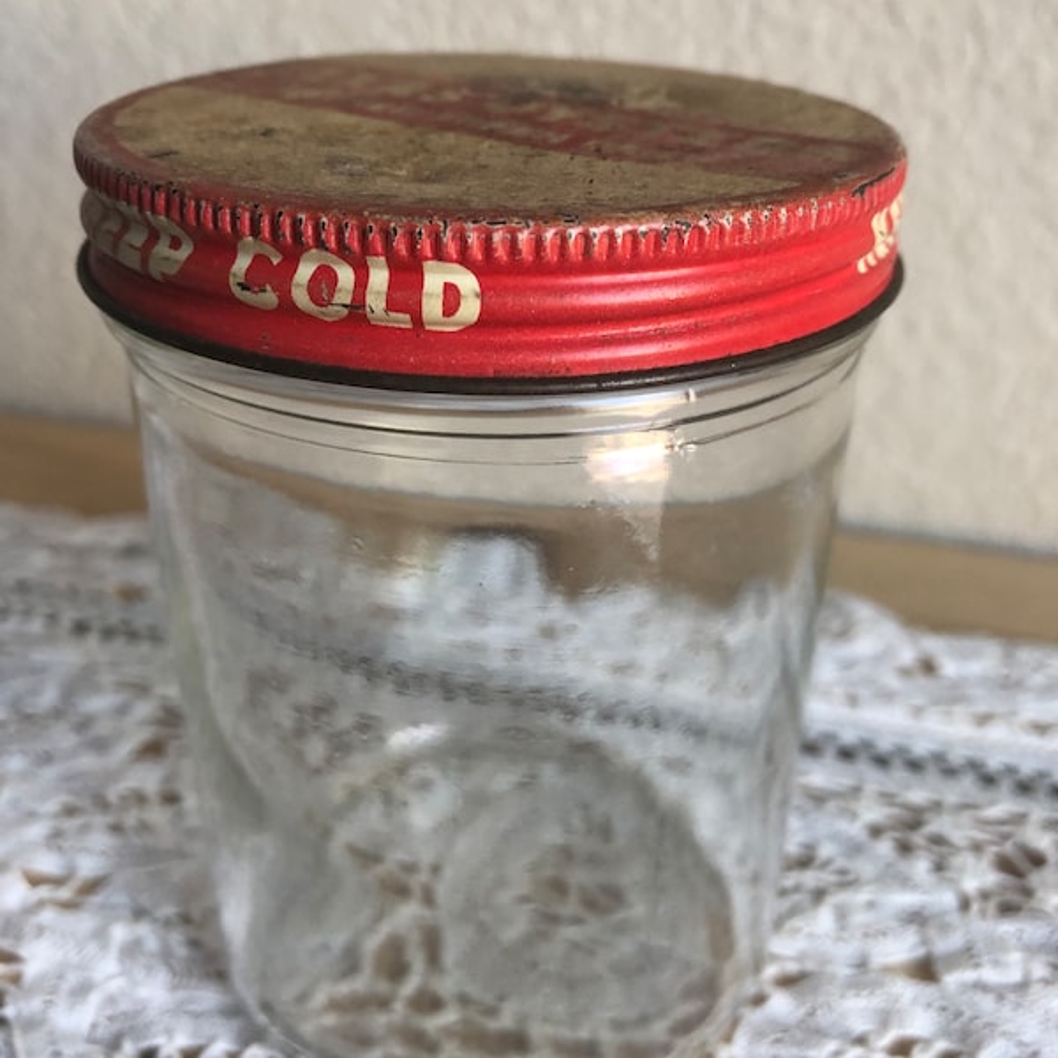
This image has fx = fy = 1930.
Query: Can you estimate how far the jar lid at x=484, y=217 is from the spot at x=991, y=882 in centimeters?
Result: 12.3
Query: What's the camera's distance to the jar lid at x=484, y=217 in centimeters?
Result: 16.2
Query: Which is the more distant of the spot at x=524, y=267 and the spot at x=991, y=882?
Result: spot at x=991, y=882
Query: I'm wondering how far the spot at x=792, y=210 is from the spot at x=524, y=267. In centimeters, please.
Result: 2.5
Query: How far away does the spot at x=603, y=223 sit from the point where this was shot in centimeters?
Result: 16.1
